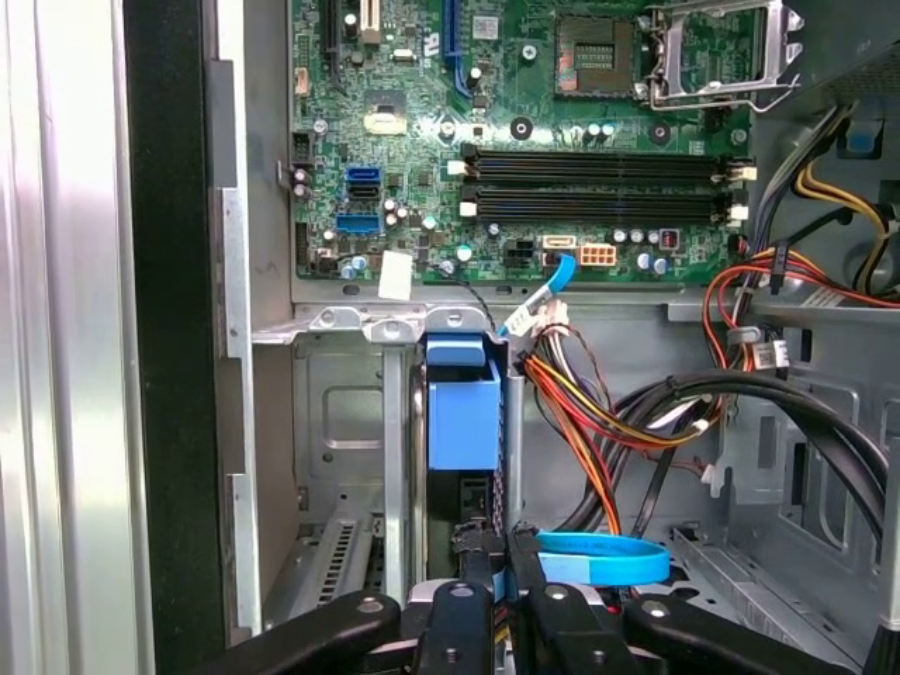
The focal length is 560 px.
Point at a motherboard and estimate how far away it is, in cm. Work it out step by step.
Position in the image: (483, 139)
Opposite edges: (291, 142), (748, 142)
Apparent span = 748 − 291 = 457 px
Real span ≈ 24.9 cm
Distance from the camera = focal length × real span ÷ apparent span = 560 × 24.9 ÷ 457 = 30.5 cm
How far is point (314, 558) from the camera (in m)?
0.271
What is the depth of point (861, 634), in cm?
23.1
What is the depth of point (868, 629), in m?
0.227
